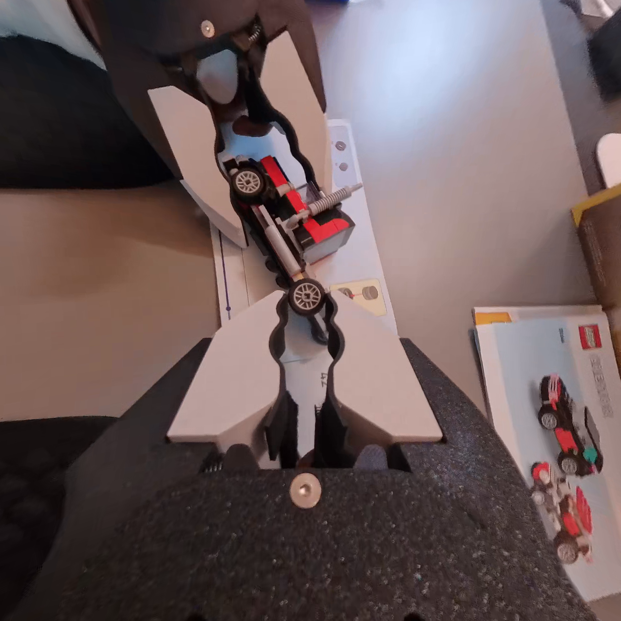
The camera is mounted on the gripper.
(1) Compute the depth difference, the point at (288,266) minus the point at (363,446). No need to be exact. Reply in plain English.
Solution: 3 inches, approximately.
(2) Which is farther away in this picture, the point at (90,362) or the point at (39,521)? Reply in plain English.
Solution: Looks like the point at (90,362).
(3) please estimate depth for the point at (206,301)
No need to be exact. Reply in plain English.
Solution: Estimated at 7 inches.
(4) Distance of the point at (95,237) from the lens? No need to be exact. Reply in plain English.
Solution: About 7 inches.
